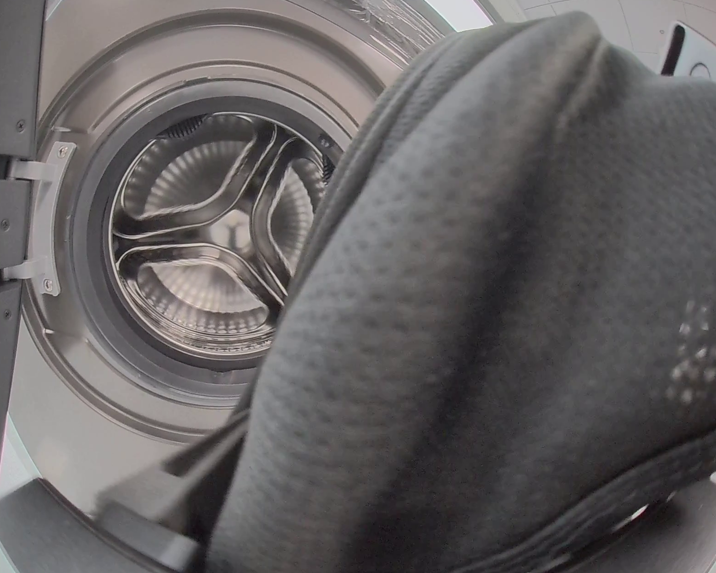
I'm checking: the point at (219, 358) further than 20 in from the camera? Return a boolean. false
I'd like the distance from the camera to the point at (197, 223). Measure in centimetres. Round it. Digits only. 39
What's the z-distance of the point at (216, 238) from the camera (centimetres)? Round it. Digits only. 42
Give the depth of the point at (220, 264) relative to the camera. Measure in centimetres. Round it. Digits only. 44
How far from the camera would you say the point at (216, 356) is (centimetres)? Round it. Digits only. 27
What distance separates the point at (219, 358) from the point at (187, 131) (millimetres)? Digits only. 267
